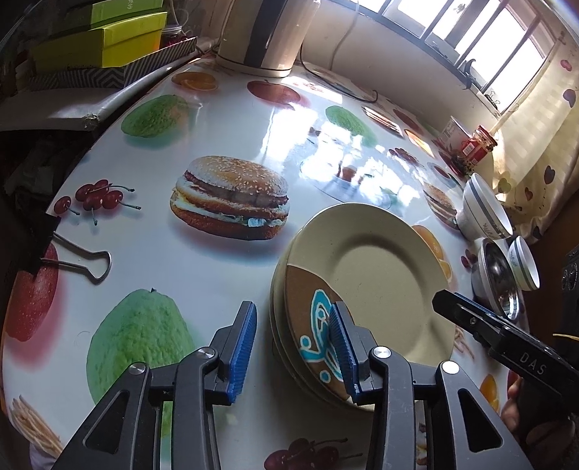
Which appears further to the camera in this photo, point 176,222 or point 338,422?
point 176,222

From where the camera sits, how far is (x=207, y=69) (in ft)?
0.969

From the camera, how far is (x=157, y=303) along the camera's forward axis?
0.121m

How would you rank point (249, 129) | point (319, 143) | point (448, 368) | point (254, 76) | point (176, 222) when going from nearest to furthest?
point (448, 368) < point (176, 222) < point (249, 129) < point (319, 143) < point (254, 76)

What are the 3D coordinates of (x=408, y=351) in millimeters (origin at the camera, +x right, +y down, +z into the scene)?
(83, 79, 133)

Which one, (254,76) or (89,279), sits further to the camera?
(254,76)

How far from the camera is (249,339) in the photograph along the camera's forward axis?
0.312ft

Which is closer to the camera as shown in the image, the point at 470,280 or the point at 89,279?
the point at 89,279

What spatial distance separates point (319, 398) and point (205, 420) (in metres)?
0.086

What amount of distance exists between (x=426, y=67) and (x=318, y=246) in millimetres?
702

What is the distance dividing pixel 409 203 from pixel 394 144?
0.488 ft

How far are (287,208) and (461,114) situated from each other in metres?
0.769

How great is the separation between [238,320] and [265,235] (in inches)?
3.23

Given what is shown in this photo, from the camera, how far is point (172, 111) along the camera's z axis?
0.698ft

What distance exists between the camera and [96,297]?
10.6cm

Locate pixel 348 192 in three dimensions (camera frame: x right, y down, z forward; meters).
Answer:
(0.060, -0.043, 0.231)

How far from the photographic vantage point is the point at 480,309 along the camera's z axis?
11.8cm

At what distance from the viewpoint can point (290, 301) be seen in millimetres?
115

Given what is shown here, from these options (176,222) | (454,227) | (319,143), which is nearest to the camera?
(176,222)

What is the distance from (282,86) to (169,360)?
388 millimetres

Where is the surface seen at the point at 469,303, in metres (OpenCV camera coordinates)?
(0.129, 0.047, 0.126)

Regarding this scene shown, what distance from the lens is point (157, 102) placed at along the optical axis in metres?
0.213

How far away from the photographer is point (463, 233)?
0.289m
